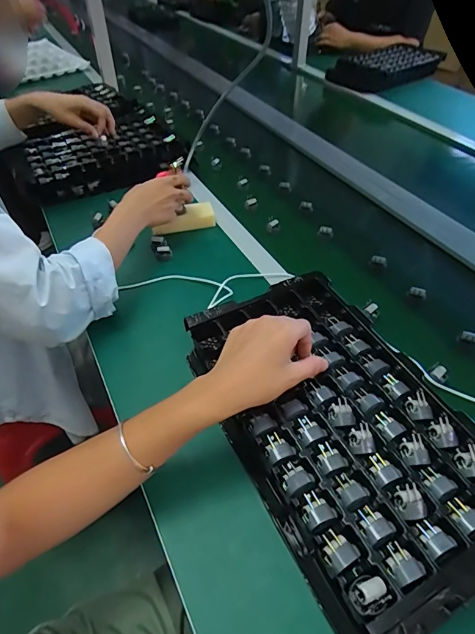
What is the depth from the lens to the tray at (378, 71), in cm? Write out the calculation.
Edge pixels: (326, 80), (445, 53)
Real span parallel to the image plane ≈ 39.4 cm
Span in the image = √((445 − 326)² + (80 − 53)²) = 122 px
Focal length ≈ 400 px
Depth = focal length × real span / span in the image = 400 × 39.4 / 122 = 129.2 cm
